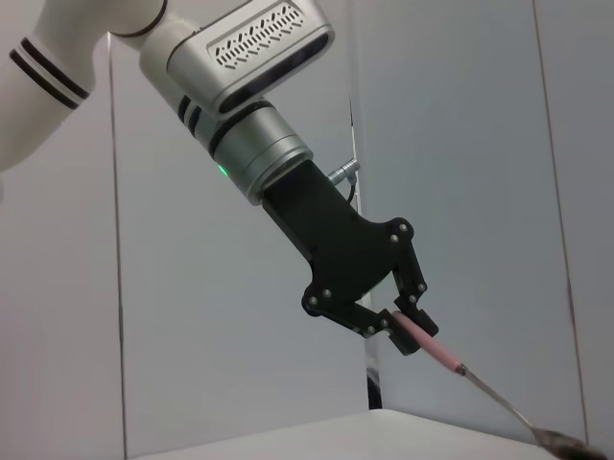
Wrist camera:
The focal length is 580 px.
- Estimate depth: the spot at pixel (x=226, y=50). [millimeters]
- 301 millimeters
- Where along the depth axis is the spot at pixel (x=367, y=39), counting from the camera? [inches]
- 41.8 inches
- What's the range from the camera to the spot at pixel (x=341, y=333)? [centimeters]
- 102.4 centimeters
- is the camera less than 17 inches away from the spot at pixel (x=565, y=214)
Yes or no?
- No
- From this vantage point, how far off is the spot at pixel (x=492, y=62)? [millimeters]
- 815 millimeters
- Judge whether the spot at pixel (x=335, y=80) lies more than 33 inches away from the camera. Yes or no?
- Yes
